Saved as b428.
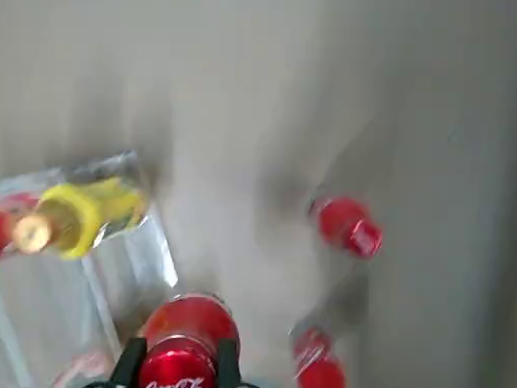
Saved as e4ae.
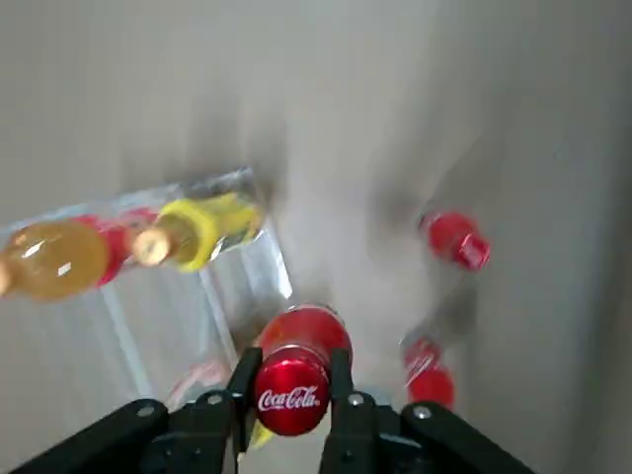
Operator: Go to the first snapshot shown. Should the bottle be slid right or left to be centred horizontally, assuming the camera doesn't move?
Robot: right
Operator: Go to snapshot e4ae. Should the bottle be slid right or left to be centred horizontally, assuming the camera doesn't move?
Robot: right
